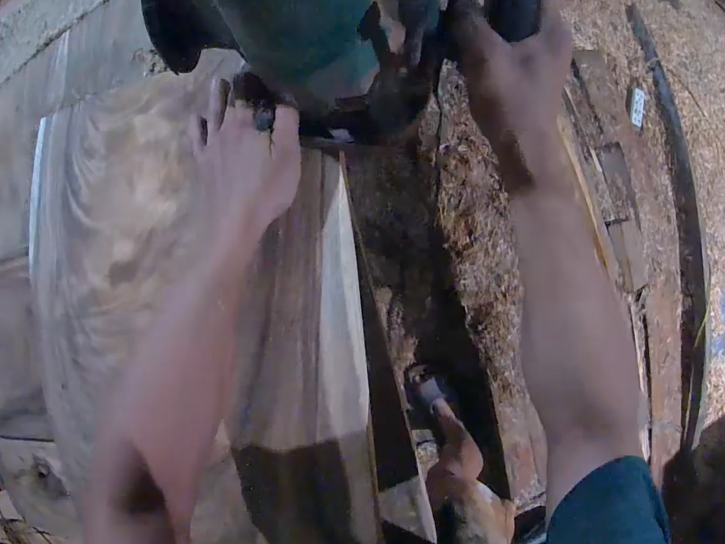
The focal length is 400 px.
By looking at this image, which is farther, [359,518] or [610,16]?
[610,16]

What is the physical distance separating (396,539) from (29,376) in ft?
1.74

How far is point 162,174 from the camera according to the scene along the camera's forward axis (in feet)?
1.12

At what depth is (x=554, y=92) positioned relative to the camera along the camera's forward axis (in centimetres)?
20.1

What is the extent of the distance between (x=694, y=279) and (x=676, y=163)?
1.411ft

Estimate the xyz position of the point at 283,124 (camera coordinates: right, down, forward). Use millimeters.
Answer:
(-62, -115, 291)

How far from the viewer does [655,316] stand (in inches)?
41.28

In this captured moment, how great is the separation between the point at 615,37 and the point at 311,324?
1.59m

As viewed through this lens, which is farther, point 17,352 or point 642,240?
point 642,240

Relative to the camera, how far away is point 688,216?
3.490ft

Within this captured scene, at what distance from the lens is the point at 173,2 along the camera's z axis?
20.3 cm

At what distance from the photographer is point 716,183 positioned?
1.09 metres

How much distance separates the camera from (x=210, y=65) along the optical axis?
342 millimetres

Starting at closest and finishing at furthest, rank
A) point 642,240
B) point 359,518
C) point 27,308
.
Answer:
point 359,518
point 27,308
point 642,240

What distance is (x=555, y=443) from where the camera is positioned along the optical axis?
0.26m

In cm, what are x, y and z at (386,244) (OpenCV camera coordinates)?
(6.9, -8.0, 116.0)

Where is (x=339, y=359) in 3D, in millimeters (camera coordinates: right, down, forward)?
(-19, 73, 324)

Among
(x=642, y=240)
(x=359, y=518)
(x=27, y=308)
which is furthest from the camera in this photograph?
(x=642, y=240)

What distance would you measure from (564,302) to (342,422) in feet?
0.67

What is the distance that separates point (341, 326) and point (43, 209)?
0.39 m

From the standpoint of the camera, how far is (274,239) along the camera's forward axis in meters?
0.34

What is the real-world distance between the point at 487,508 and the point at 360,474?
1.431 ft
